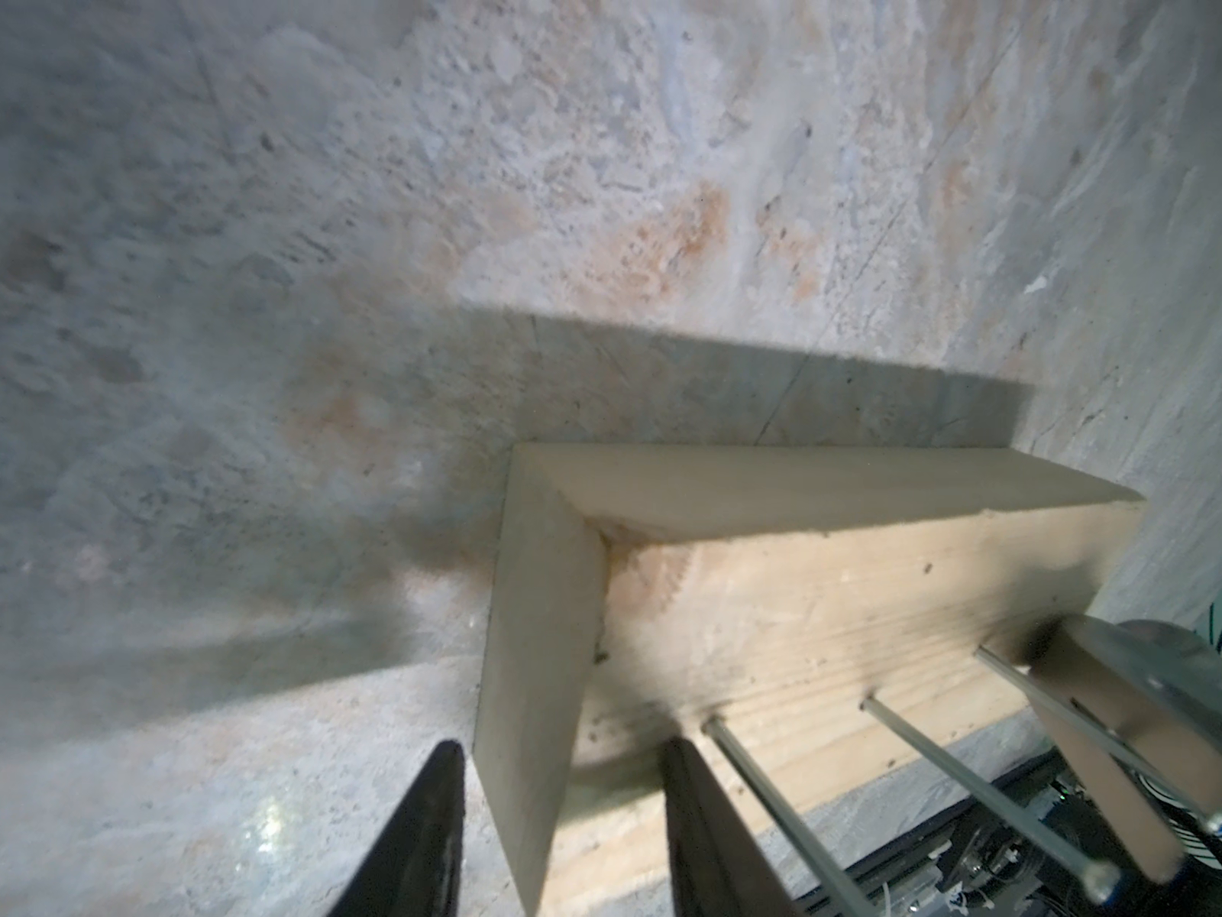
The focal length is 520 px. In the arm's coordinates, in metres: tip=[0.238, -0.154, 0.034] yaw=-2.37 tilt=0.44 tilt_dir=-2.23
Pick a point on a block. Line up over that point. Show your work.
Block: at (751, 584)
Spot straight below the gripper: (563, 758)
Gap right in the image ≈ 0.029 m
Gap up in the image ≈ 0.034 m
Image right, in the arm's axes = (cos(yaw), sin(yaw)) = (cos(-2.37), sin(-2.37)) = (-0.717, -0.697)
Image up, in the arm's axes = (-sin(yaw), cos(yaw)) = (0.697, -0.717)
Move = gap right × image right + gap up × image up = 0.029 × (-0.717, -0.697) + 0.034 × (0.697, -0.717) = (0.003, -0.045) m
New position = tip + move = (0.238, -0.154) + (0.003, -0.045) = (0.241, -0.199) m
Length of the move = √(0.003² + (-0.045)²) = 0.045 m
Lined up before the move (within 0.02 m)? 0.045 ≥ 0.02, so no
